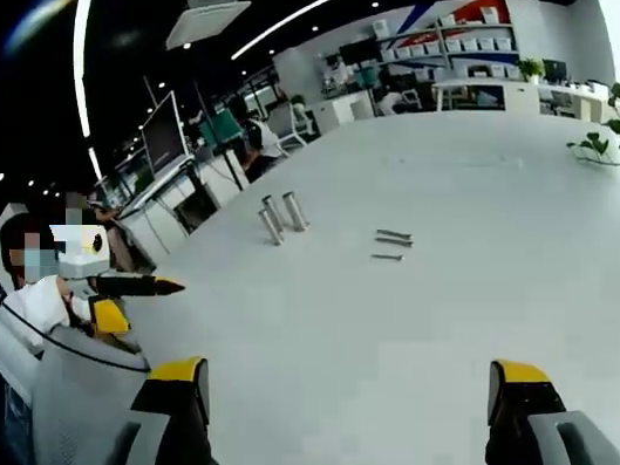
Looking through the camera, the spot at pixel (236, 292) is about 0.340 meters away.
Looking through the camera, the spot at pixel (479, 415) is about 0.107 meters away.
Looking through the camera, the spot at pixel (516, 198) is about 0.270 meters away.
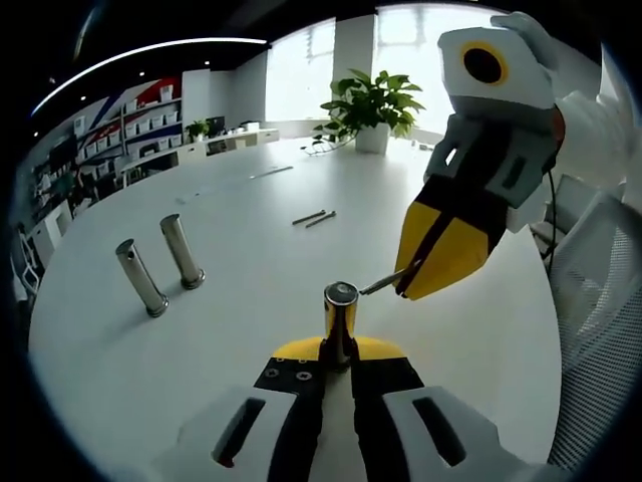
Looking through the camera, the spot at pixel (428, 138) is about 2.066 meters away.
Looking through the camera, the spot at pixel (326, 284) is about 0.177 meters away.
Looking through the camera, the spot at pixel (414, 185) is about 0.437 meters away.
